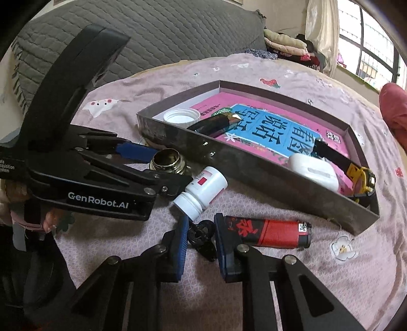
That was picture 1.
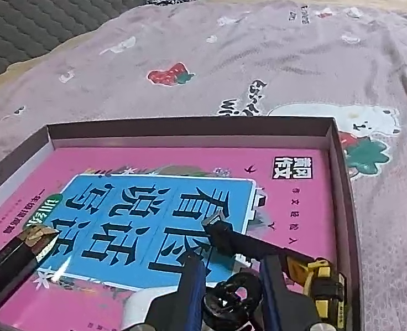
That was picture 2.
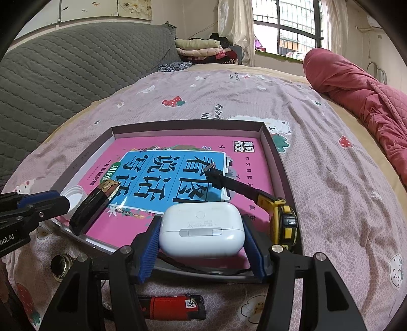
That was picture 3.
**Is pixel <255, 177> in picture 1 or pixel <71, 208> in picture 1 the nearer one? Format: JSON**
{"estimate": "pixel <71, 208> in picture 1"}

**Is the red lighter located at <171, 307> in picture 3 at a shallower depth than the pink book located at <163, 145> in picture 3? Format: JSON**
{"estimate": true}

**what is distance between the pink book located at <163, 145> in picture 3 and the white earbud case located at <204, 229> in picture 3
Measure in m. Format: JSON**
{"estimate_m": 0.193}

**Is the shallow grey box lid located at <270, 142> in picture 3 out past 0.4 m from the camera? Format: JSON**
{"estimate": false}

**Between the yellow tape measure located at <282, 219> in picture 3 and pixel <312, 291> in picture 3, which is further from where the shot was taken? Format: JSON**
{"estimate": "yellow tape measure located at <282, 219> in picture 3"}

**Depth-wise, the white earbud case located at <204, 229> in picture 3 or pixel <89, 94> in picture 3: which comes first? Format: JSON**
{"estimate": "white earbud case located at <204, 229> in picture 3"}

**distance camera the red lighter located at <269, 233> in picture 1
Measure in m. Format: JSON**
{"estimate_m": 0.113}

